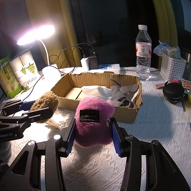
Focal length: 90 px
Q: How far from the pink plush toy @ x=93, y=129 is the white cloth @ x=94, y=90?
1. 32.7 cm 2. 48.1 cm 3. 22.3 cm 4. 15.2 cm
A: 4
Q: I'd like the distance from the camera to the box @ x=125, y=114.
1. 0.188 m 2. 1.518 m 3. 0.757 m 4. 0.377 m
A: 1
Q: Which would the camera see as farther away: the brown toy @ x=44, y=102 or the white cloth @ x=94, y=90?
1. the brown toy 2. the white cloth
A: 2
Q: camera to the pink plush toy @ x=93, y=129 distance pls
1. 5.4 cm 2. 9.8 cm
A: 2
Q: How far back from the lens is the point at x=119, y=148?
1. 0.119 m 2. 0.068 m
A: 2
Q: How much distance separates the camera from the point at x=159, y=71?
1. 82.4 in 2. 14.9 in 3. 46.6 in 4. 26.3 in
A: 2
